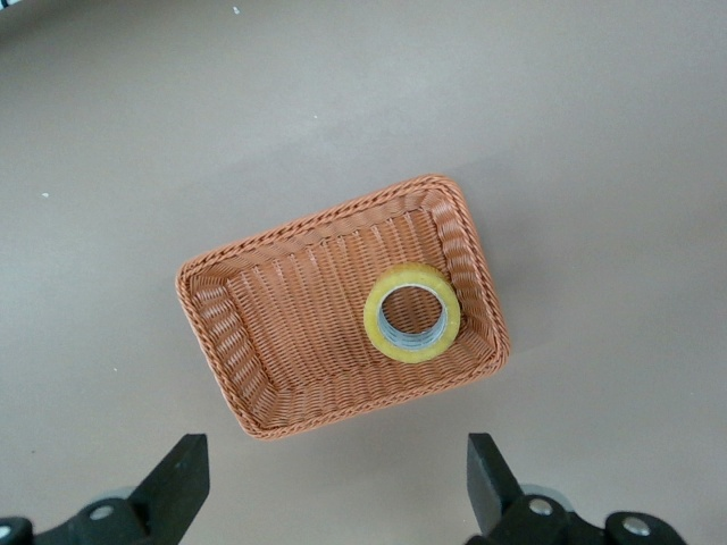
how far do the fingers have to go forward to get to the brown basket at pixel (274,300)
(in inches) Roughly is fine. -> Something like 16 in.
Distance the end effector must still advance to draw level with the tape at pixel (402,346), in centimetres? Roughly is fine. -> 36 cm from the fingertips.
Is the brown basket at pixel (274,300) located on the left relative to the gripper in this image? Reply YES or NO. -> YES
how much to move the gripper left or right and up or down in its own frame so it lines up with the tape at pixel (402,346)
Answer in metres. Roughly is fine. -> It's 0.05 m right and 0.05 m down.
